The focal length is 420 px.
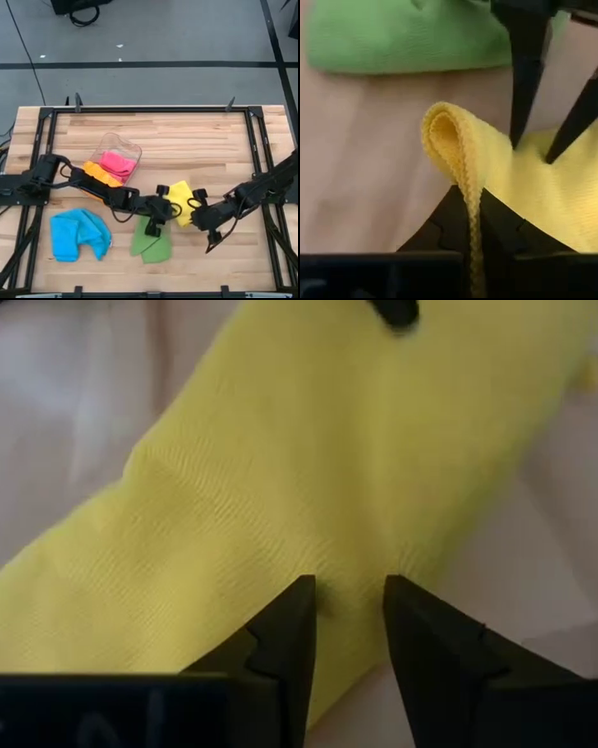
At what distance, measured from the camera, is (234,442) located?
14.1 cm

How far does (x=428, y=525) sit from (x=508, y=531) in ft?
0.085

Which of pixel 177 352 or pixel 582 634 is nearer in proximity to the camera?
pixel 582 634

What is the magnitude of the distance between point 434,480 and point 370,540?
0.089 feet

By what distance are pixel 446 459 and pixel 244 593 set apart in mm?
74

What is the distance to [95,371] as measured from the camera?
24.0 centimetres

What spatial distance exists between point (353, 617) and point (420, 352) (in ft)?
0.293

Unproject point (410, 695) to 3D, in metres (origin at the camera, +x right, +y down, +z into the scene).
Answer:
(0.023, 0.036, 0.084)

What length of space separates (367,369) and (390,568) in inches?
2.70

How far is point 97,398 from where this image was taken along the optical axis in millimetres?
225

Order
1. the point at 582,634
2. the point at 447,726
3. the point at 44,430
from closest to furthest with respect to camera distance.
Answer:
the point at 447,726, the point at 582,634, the point at 44,430

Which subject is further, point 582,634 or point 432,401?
point 432,401

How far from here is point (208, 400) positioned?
14.5 cm

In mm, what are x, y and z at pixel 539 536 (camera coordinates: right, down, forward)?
(72, 4, 119)

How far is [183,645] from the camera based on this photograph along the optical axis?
0.128m

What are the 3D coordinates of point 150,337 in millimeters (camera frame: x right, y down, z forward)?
(-86, -108, 244)

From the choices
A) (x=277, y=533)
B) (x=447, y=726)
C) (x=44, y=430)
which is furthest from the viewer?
(x=44, y=430)

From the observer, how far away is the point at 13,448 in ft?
0.726

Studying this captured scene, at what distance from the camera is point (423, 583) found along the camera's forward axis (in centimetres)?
12.0

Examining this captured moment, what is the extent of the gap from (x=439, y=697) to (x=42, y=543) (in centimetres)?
15.0

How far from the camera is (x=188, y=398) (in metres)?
0.148

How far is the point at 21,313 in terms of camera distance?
31.8cm
